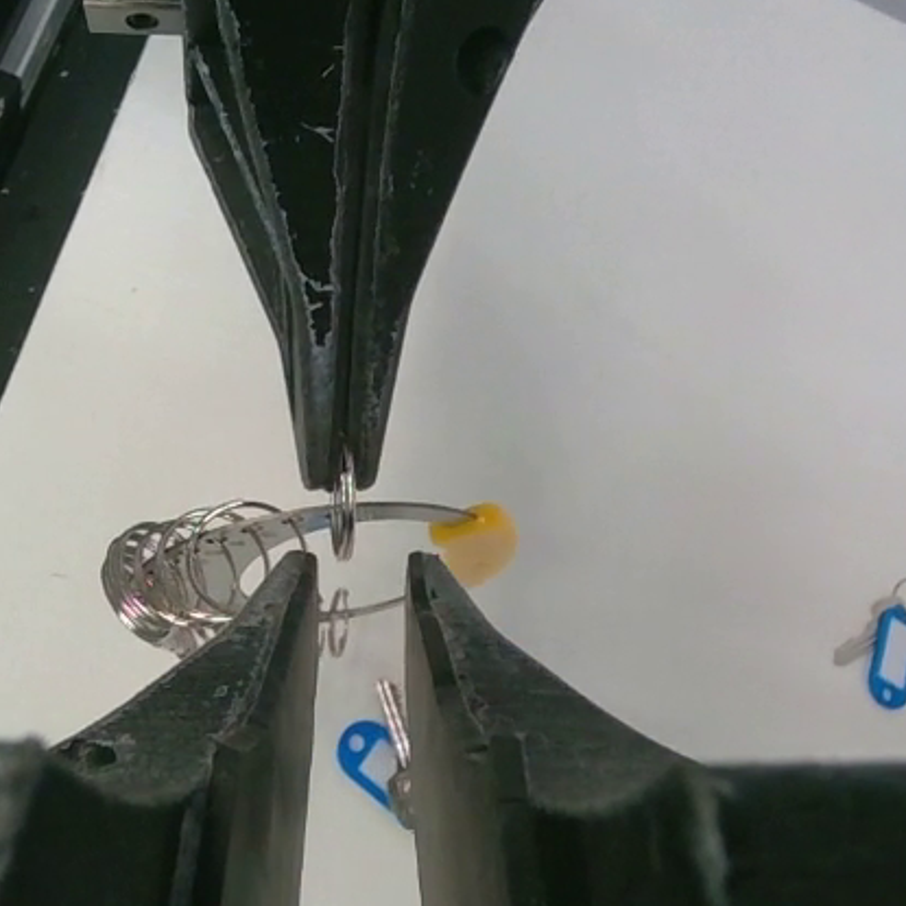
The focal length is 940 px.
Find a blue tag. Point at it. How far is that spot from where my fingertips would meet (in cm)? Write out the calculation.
Where the fingertips would meet: at (358, 573), depth ≈ 14.9 cm
Blue tag: at (898, 629), depth ≈ 42.9 cm
Forward = object depth − fingertip depth = 42.9 − 14.9 = 28.0 cm
Right of the fingertips ≈ 24.4 cm
Down from the fingertips ≈ 5.8 cm
Total distance = √(forward² + right² + down²) = √(28.0² + 24.4² + 5.8²) = 37.6 cm
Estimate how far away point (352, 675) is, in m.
0.347
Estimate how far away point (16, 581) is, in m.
0.322
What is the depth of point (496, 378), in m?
0.412
